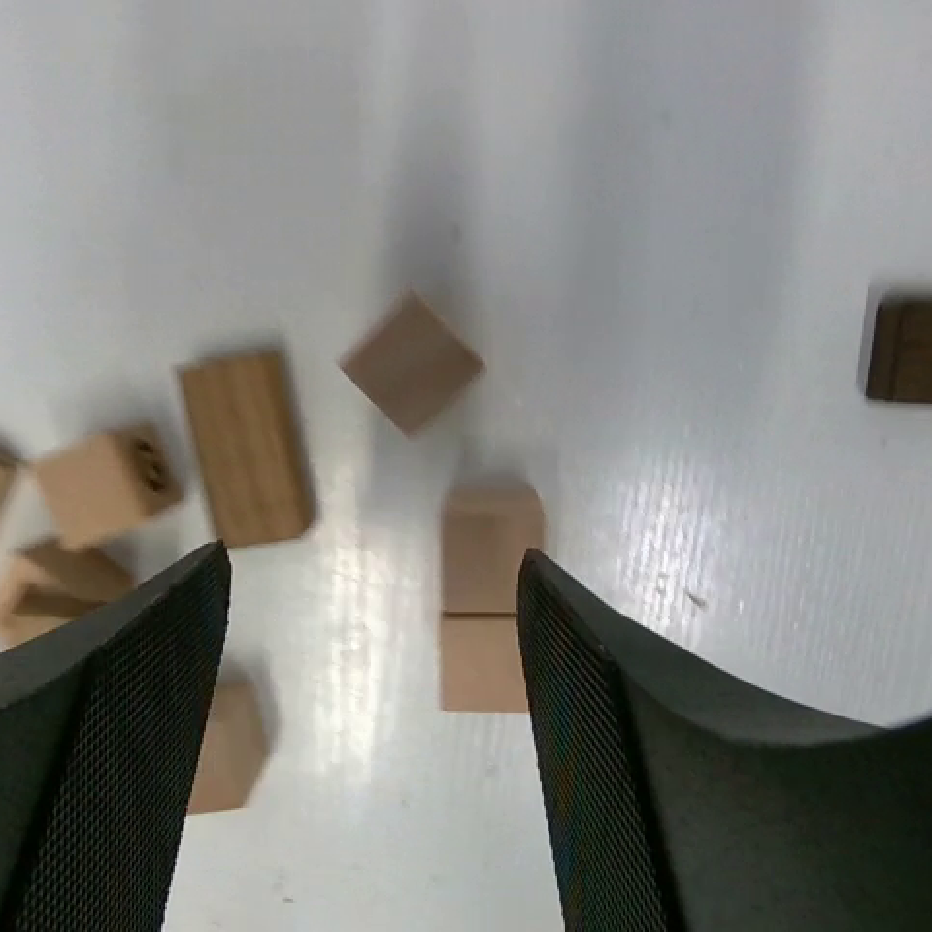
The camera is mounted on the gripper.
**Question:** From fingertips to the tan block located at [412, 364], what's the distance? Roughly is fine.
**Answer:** 8 centimetres

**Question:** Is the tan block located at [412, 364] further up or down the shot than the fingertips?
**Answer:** up

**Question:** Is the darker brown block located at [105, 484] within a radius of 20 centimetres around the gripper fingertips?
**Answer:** yes

